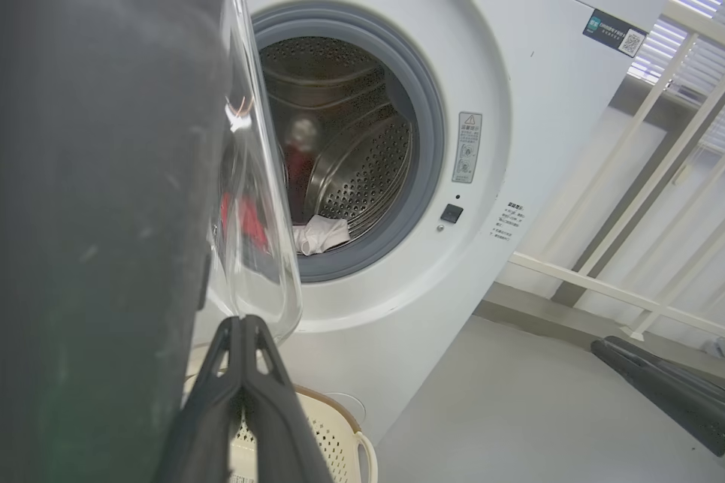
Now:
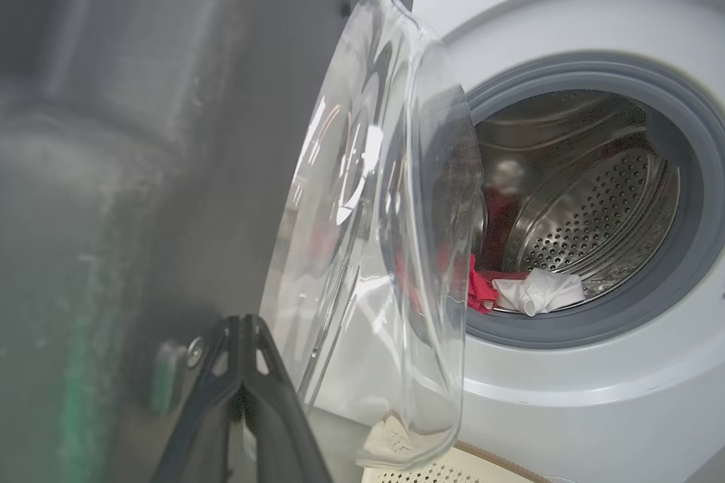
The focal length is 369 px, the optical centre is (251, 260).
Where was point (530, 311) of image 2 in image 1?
[306, 251]
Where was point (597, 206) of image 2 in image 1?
[374, 166]
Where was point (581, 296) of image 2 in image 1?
[347, 236]
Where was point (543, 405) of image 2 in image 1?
[318, 331]
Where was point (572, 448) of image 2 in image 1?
[343, 366]
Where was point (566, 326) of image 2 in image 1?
[335, 261]
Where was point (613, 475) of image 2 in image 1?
[375, 384]
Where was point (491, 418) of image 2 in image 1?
[280, 349]
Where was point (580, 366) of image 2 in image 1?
[344, 295]
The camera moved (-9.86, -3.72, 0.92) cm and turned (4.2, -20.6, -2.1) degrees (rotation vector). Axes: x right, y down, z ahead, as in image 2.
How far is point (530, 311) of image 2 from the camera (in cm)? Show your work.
Match in image 1: (306, 251)
Lens distortion: too large to triangulate
Estimated depth ≈ 49.7 cm
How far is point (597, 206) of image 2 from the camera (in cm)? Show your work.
Match in image 1: (374, 166)
Lens distortion: too large to triangulate
Estimated depth ≈ 61.9 cm
